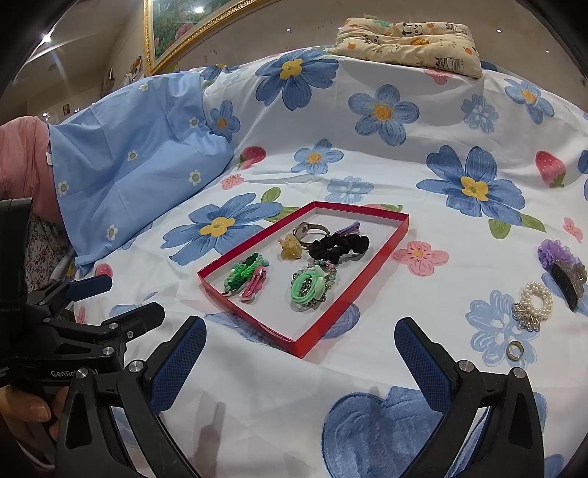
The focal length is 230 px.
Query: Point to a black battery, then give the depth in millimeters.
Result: no black battery in view
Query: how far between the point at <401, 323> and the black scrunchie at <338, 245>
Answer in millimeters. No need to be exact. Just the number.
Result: 243
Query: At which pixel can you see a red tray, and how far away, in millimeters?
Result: <253, 321>, 224 mm
